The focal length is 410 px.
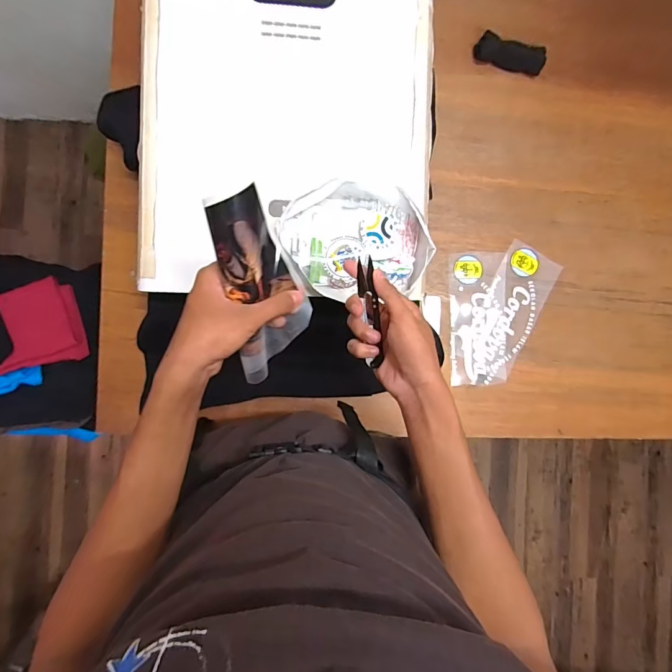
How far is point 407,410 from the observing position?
16.72 inches

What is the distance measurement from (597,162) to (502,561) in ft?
2.552

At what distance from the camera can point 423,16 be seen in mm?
579

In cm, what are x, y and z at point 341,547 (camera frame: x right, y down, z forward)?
(0.4, 14.8, 28.4)

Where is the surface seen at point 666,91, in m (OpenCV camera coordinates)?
(0.634, -0.469, 0.778)

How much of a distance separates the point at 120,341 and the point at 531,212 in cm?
79.2

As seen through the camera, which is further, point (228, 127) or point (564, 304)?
point (564, 304)

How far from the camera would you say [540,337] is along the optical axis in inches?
30.98

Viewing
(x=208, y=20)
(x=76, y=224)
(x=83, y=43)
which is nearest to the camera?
(x=208, y=20)

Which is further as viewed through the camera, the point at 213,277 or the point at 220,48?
the point at 220,48

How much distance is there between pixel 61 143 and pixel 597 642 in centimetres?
282.4

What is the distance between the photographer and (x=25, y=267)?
0.912 meters

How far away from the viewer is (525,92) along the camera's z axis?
0.768m

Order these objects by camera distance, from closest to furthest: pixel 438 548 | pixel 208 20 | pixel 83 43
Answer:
pixel 438 548 < pixel 208 20 < pixel 83 43

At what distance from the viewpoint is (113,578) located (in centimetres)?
33.4

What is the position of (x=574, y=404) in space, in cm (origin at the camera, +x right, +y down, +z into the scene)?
(46.5, 13.3, 79.1)

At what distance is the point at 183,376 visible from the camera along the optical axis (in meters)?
0.348

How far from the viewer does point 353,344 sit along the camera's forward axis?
0.449 metres

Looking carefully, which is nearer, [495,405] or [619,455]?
[495,405]

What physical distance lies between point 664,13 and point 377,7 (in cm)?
59.3

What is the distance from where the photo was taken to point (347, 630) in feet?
0.675

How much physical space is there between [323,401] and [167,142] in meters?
0.470

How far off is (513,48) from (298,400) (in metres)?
0.767
